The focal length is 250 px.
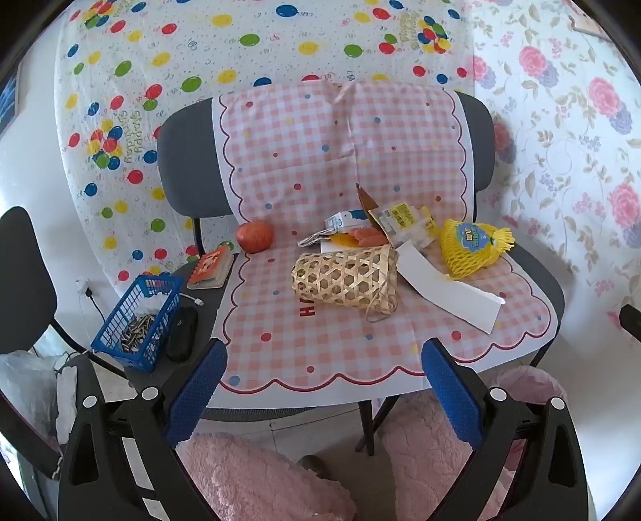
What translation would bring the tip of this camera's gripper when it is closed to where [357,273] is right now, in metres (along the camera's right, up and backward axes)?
(0.041, 0.034, -0.160)

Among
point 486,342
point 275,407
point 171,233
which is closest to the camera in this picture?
point 275,407

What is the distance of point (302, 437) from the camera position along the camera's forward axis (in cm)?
60.9

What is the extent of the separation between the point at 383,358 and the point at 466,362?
0.398 ft

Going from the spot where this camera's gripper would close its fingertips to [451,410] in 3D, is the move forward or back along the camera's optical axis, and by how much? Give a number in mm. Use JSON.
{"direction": "back", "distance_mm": 55}

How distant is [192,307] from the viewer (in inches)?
14.43

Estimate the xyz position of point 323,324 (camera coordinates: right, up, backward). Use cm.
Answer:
(0.0, -7.1, -33.4)

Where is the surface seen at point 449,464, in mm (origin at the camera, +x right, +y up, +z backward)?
(184, -278, -243)

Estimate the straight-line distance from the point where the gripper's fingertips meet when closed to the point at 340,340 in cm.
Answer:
18.8

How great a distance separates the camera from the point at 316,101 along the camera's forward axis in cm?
41.0

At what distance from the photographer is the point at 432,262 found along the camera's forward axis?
43.9 centimetres

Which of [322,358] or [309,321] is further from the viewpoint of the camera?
[309,321]

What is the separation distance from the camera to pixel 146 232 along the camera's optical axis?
61.1cm

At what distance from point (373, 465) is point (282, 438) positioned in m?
0.28

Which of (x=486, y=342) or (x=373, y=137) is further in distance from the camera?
(x=373, y=137)

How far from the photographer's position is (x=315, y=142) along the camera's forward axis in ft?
1.45

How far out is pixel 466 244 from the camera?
384mm

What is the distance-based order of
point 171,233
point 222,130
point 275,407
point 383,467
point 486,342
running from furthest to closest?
1. point 171,233
2. point 383,467
3. point 222,130
4. point 486,342
5. point 275,407

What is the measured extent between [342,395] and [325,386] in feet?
0.08

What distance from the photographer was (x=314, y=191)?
49.5 centimetres

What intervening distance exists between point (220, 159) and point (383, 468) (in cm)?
86.7

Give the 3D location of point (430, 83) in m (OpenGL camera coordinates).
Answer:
(0.340, 0.599, -0.554)

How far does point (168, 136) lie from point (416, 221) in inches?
22.69

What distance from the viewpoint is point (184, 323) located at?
1.083ft

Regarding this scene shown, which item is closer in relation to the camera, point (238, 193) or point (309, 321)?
point (309, 321)

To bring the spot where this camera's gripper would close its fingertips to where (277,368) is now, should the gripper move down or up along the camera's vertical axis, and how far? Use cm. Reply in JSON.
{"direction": "down", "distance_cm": 8.5}

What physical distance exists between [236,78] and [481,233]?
653 mm
